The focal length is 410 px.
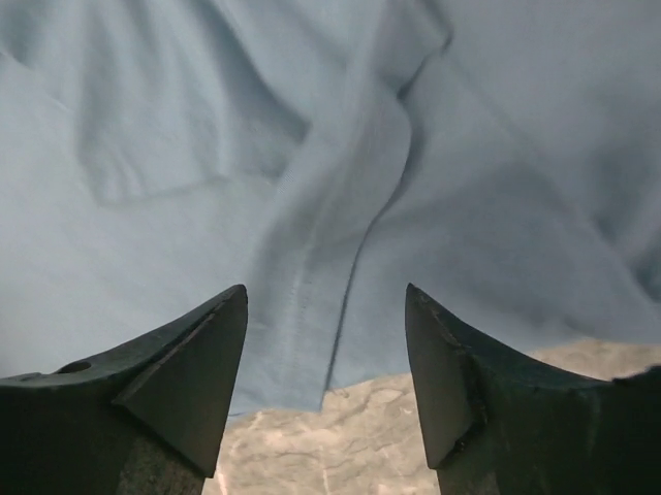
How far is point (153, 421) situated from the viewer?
0.075 meters

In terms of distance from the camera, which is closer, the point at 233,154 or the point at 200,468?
the point at 200,468

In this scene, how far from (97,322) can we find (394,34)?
0.777 feet

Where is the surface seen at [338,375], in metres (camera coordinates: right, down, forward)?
(0.000, 0.068, 0.211)

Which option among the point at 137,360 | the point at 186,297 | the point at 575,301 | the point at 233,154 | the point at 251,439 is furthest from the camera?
the point at 251,439

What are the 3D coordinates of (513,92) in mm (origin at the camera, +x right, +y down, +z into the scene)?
(64, -56, 148)

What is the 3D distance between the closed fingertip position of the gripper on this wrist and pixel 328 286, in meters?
0.047

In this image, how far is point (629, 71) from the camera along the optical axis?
136mm

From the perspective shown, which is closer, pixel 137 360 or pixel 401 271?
pixel 137 360

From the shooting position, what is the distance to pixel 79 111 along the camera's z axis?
20.9cm

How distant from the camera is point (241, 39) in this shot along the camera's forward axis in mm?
172

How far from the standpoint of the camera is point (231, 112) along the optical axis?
183mm

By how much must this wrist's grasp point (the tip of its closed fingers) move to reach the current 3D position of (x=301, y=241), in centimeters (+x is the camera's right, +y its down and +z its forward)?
(-1.3, -2.0, 4.4)

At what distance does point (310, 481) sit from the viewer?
240 millimetres

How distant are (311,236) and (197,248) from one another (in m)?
0.065

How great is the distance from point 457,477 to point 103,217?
22.0 centimetres

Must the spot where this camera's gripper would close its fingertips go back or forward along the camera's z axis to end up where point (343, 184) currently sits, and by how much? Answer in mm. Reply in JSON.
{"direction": "forward", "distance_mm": 29}

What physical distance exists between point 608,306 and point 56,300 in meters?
0.306

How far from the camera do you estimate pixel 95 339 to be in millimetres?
258

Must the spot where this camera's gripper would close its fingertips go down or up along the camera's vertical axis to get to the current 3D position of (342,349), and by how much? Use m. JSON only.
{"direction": "down", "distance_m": 0.034}

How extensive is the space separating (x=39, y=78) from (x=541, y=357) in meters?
0.282

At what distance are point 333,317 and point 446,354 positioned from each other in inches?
4.61

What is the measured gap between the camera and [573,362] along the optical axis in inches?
6.79

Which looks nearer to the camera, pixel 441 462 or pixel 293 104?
pixel 441 462

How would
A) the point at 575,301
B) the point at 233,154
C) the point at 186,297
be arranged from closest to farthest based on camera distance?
1. the point at 575,301
2. the point at 233,154
3. the point at 186,297

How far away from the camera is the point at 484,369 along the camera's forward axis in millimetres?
73

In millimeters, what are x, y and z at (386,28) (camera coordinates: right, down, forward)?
(18, -83, 154)
